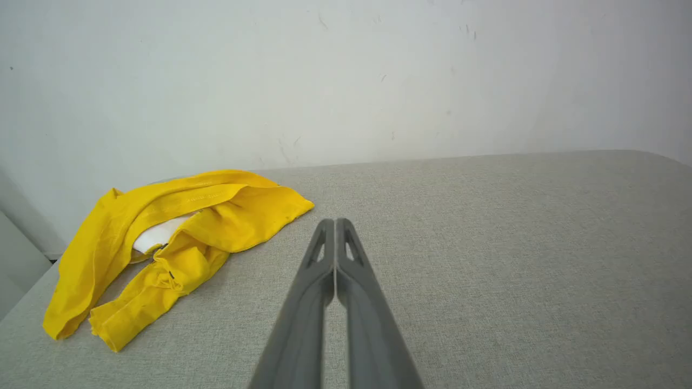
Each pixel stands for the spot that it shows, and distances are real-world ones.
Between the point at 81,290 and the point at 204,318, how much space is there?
0.440ft

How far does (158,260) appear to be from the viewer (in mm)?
240

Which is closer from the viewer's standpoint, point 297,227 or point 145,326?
point 145,326

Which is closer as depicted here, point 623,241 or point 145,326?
point 145,326

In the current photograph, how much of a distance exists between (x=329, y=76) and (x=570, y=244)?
0.48m

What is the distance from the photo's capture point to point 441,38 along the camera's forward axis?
0.52m

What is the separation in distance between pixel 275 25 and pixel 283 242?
0.41 metres

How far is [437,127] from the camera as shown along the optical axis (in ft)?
2.04

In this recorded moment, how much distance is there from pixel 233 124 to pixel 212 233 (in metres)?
0.38

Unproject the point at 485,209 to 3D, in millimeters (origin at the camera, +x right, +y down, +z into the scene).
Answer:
(181, 26, 342)

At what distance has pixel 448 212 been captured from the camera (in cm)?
34.1

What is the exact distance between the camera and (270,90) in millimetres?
559

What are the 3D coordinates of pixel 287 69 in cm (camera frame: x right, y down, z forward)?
(-11.4, -24.0, 53.9)

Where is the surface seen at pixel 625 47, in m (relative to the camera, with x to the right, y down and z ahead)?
(0.609, -0.307, 0.538)

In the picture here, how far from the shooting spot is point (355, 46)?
52.1cm

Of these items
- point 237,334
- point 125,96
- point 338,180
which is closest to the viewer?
point 237,334

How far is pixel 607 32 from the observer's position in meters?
0.52

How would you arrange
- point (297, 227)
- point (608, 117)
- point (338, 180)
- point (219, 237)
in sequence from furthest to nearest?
point (608, 117) > point (338, 180) > point (297, 227) > point (219, 237)

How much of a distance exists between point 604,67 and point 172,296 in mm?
885

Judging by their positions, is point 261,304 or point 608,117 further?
point 608,117

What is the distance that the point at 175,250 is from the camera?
0.25 meters

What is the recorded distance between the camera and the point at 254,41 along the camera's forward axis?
0.51 meters

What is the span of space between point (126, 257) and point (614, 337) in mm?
471
